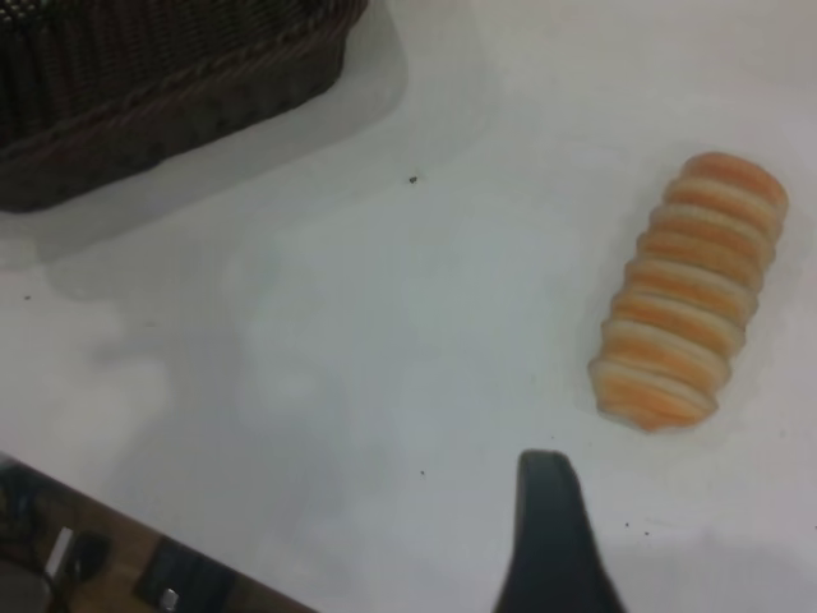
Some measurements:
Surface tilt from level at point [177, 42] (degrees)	50°
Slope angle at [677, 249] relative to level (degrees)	21°
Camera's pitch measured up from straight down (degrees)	21°
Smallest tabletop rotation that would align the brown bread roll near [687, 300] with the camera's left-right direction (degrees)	65°
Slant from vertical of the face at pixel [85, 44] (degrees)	76°
